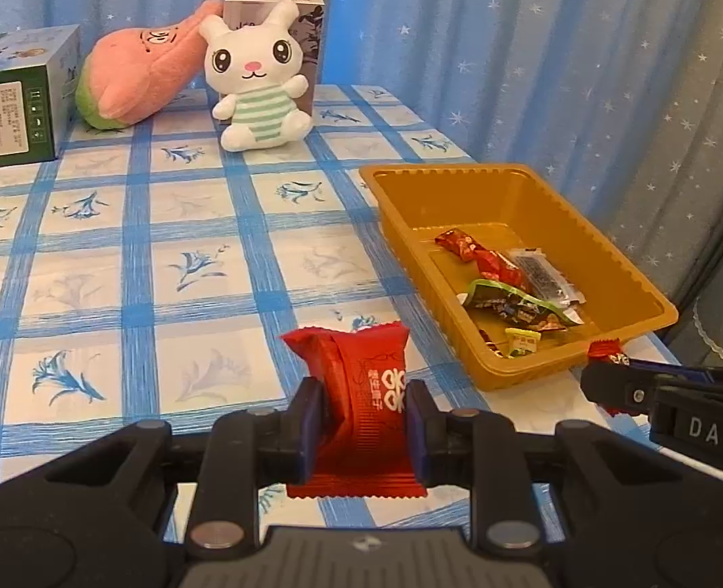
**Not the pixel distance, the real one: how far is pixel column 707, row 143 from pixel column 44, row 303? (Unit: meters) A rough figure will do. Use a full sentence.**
As the crow flies, pixel column 707, row 143 to pixel column 44, row 303 is 1.38 meters.

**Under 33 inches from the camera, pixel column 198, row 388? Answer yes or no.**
Yes.

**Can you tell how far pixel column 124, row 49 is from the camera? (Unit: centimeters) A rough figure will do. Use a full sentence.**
The camera sees pixel column 124, row 49 at a depth of 58 centimeters.

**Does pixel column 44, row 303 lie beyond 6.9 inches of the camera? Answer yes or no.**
Yes.

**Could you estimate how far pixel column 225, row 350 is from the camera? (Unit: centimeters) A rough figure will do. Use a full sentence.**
Pixel column 225, row 350 lies at roughly 38 centimeters from the camera.

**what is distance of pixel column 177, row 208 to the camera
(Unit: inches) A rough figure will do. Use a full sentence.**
In camera coordinates, pixel column 177, row 208 has a depth of 20 inches.

